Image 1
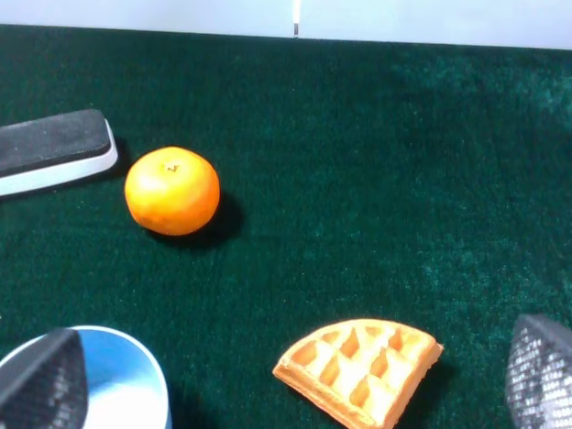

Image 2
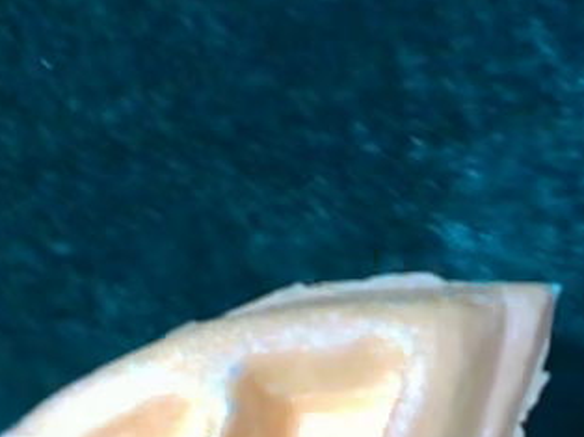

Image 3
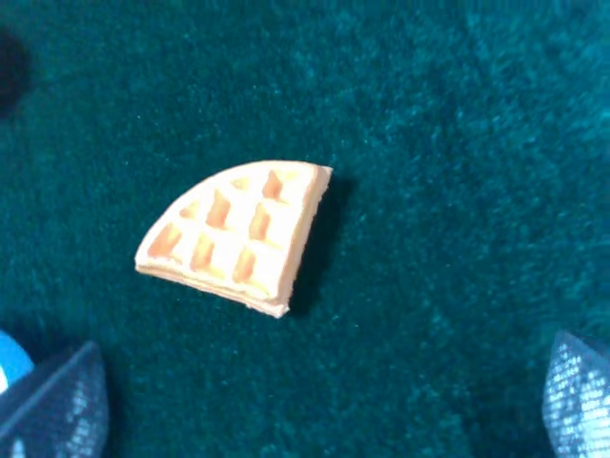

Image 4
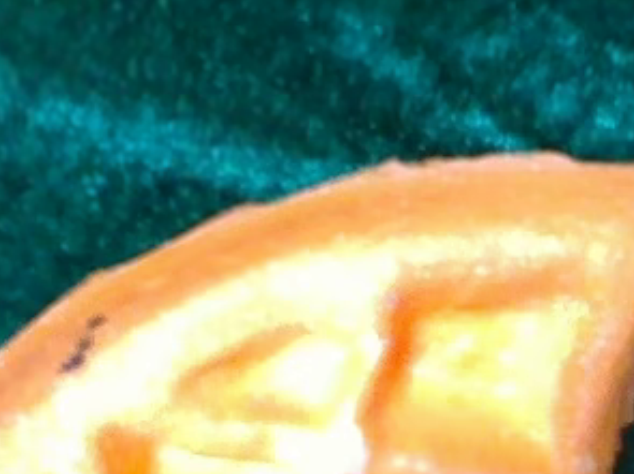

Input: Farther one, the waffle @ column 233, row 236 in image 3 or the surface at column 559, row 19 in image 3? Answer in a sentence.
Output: Depth comparison of the waffle @ column 233, row 236 in image 3 and the surface at column 559, row 19 in image 3: the farther is the surface at column 559, row 19 in image 3.
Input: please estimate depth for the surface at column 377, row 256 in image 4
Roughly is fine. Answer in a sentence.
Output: The camera sees the surface at column 377, row 256 in image 4 at a depth of 122 millimeters.
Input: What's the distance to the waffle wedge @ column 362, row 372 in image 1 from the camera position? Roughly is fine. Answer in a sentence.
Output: By my estimate, the waffle wedge @ column 362, row 372 in image 1 is 360 millimeters from the camera.
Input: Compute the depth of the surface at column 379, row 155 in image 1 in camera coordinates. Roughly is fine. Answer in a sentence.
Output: The camera is separated from the surface at column 379, row 155 in image 1 by 535 millimeters.
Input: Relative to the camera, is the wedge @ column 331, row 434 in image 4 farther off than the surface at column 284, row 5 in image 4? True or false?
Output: false
